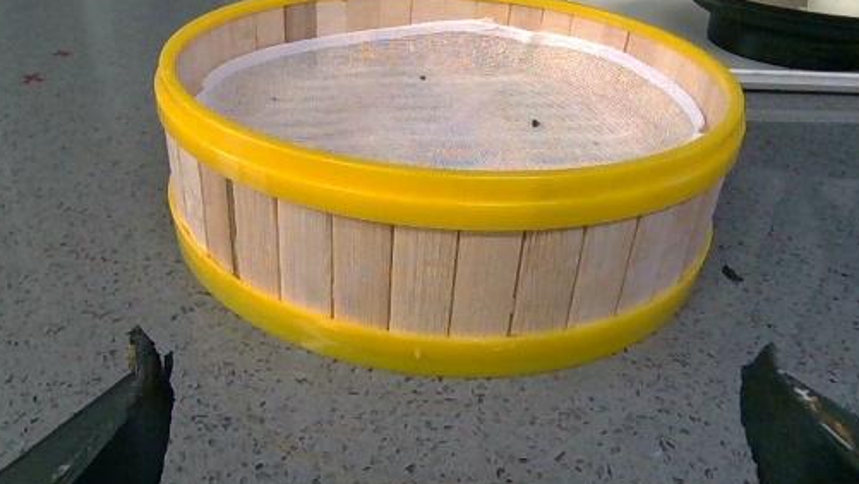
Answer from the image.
how far to the steamer basket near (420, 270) from the fingertips
Use millimeters. Leave out the unit. 89
